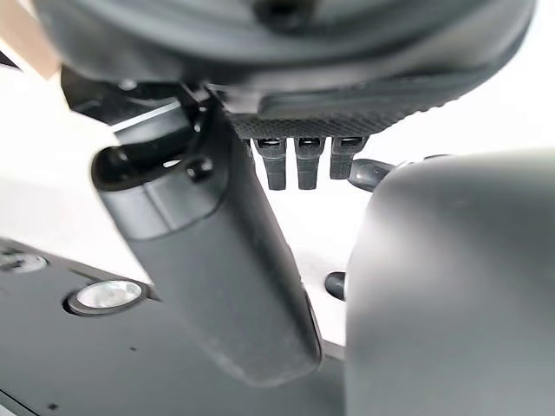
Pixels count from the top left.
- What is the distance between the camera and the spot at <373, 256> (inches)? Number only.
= 6.4
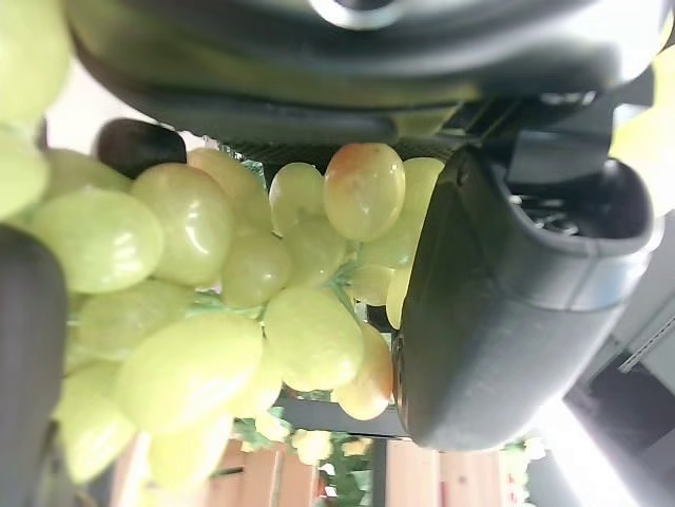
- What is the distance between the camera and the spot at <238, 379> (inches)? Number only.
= 3.1
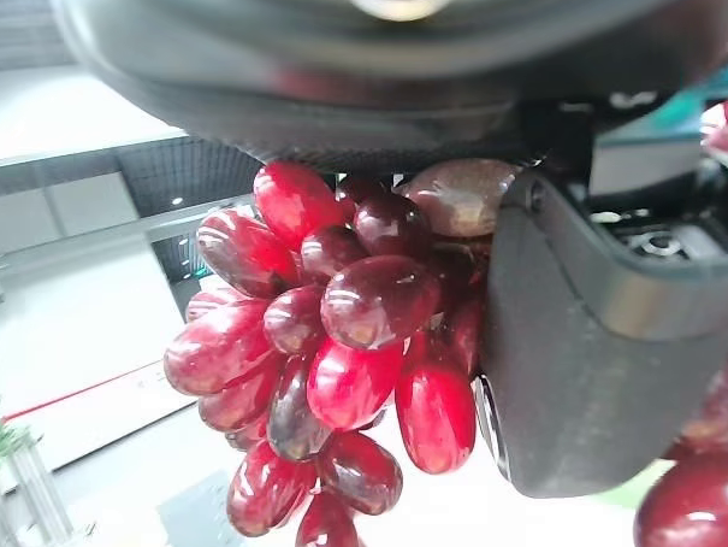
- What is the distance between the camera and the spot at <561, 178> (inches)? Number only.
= 2.2
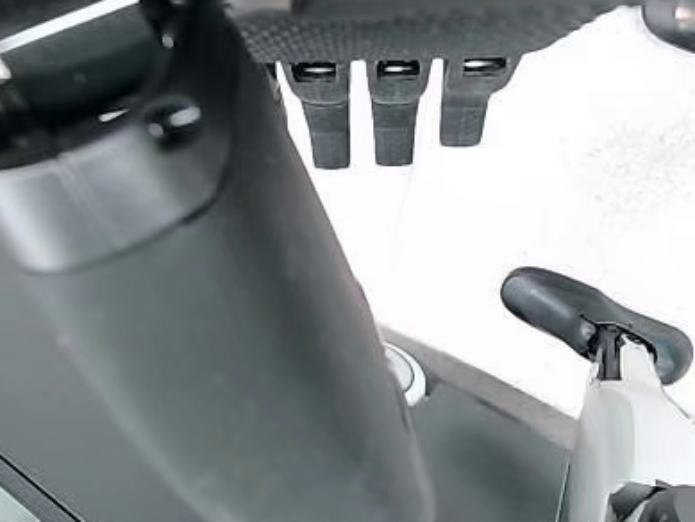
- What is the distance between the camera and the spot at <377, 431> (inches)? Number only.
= 3.4
